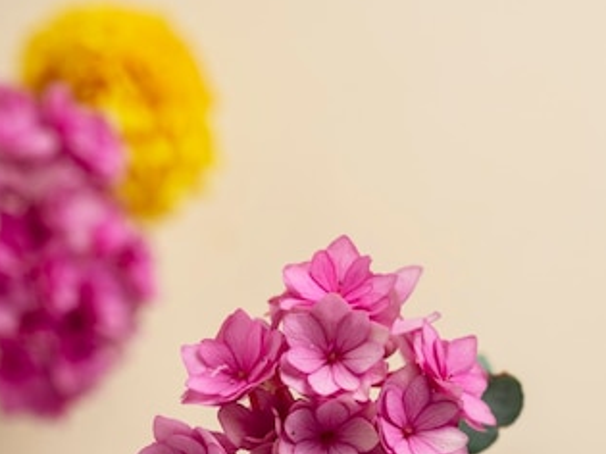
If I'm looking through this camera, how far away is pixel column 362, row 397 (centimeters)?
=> 72.2 cm
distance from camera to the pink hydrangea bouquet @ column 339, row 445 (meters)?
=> 0.721 m
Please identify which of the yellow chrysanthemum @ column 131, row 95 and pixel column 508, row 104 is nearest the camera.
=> Pixel column 508, row 104
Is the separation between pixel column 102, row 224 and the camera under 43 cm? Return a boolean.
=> False
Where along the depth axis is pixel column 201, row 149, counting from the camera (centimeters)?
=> 113.0 cm
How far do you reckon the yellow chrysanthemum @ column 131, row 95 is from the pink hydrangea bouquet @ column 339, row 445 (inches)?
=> 16.5 in
